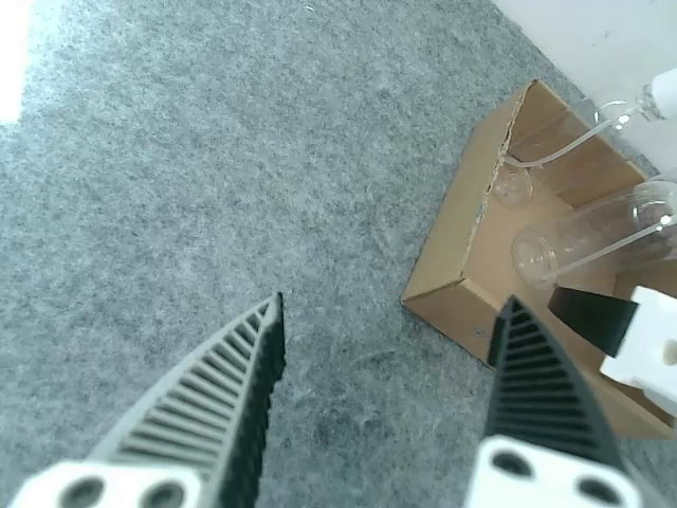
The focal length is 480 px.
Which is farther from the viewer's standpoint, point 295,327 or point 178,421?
point 295,327

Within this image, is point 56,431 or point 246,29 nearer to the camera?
point 56,431

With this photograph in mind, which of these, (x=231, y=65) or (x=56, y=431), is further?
(x=231, y=65)

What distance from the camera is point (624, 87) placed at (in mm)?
436

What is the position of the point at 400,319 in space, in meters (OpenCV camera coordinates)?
(0.035, 0.034, 0.270)

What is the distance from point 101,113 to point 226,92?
6.7cm

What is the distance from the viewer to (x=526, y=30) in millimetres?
435

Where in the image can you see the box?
(464, 265)

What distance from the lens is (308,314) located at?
250 millimetres

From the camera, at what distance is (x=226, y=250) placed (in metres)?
0.236

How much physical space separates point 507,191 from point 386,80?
4.58 inches

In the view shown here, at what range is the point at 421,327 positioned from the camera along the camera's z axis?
0.890 feet

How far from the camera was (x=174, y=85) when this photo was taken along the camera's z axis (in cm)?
25.1

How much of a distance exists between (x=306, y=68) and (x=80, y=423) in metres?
0.225

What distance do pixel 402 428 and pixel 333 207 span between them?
0.125 m

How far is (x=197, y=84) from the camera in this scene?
0.846ft

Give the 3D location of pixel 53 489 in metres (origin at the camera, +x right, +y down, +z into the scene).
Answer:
(-0.041, 0.033, 0.069)

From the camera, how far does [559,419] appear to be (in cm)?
8.7
